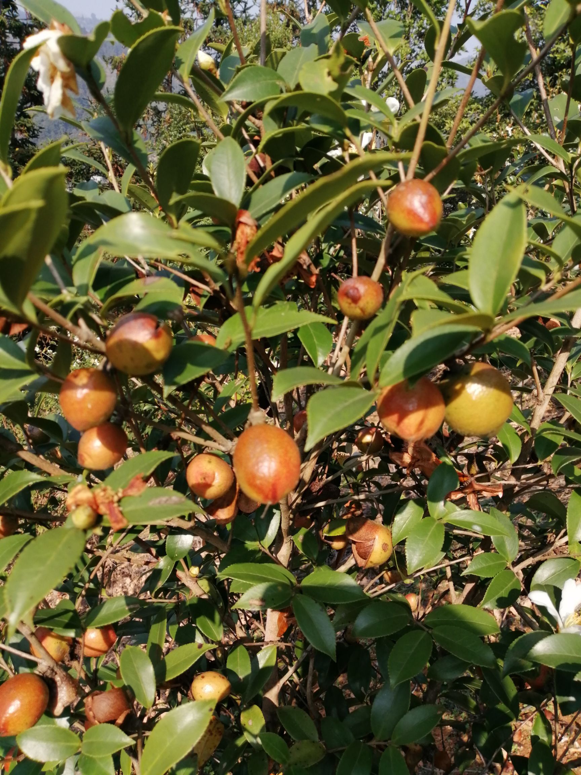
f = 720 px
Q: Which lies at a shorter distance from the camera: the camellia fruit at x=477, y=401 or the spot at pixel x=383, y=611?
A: The camellia fruit at x=477, y=401.
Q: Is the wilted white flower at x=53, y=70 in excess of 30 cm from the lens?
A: yes
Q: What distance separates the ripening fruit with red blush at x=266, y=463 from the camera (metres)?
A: 0.338 m from the camera.
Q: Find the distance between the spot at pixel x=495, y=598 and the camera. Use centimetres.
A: Estimated at 49.5 cm.
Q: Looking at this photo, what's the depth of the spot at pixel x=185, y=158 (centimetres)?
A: Somewhere near 38.7 cm.
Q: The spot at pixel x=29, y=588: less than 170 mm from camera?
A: no
